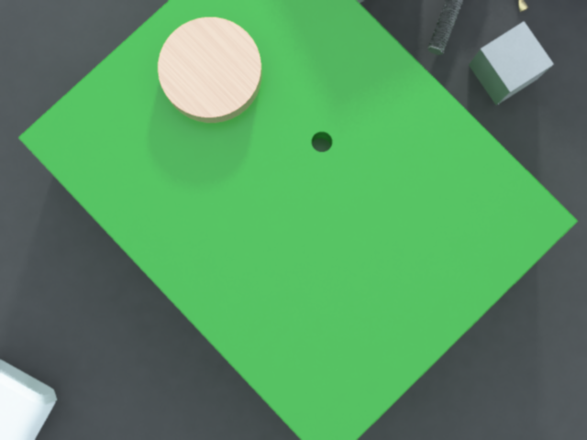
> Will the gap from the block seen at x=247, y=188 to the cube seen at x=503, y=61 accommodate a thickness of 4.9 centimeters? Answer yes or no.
no
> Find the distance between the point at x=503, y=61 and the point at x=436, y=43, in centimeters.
3.3 centimeters
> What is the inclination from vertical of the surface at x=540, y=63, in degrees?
90 degrees
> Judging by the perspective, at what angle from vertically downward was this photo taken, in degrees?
6 degrees
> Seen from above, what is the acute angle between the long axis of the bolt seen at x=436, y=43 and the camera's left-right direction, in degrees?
69 degrees
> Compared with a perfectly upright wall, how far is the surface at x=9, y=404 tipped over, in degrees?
90 degrees
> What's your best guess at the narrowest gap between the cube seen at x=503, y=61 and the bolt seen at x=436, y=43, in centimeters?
1.3 centimeters
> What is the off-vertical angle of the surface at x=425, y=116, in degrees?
90 degrees
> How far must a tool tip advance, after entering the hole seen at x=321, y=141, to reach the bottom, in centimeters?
1.4 centimeters
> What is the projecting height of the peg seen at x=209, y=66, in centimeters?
0.9 centimeters
